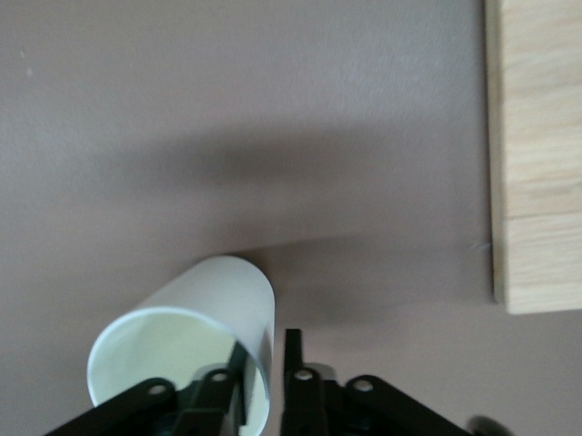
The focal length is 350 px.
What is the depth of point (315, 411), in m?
0.092
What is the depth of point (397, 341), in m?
0.213
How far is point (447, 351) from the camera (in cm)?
21.2
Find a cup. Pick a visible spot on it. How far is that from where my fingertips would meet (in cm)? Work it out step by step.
Where the fingertips would meet: at (269, 347), depth ≈ 16.4 cm
Cup: at (185, 331), depth ≈ 18.8 cm
Ahead = object depth − fingertip depth = 18.8 − 16.4 = 2.4 cm
Right of the fingertips ≈ -4.7 cm
Down from the fingertips ≈ 0.0 cm
Total distance = √(ahead² + right² + down²) = √(2.4² + (-4.7)² + 0.0²) = 5.3 cm
